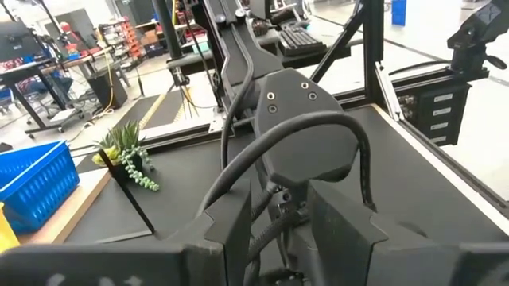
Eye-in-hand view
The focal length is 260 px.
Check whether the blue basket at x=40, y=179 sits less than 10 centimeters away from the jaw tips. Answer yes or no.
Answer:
no
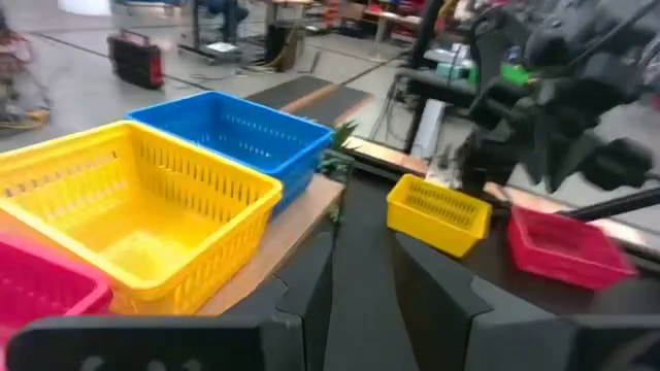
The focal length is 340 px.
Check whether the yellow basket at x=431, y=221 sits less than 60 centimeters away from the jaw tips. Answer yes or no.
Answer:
yes
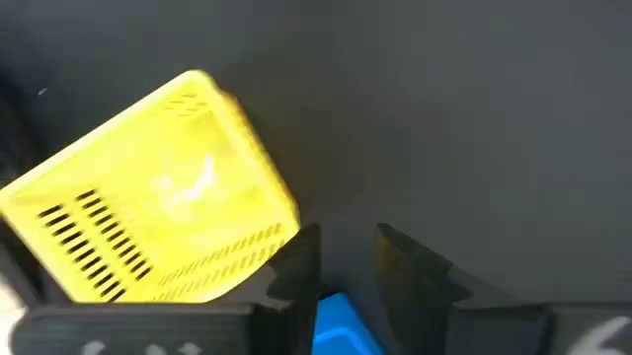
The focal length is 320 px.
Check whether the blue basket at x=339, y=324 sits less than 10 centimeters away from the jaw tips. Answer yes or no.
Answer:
no
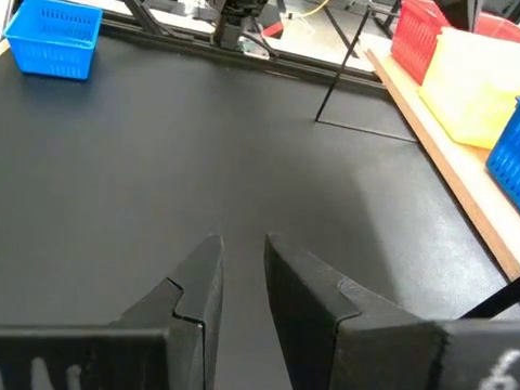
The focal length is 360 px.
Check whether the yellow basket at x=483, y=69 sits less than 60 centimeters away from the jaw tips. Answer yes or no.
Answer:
yes
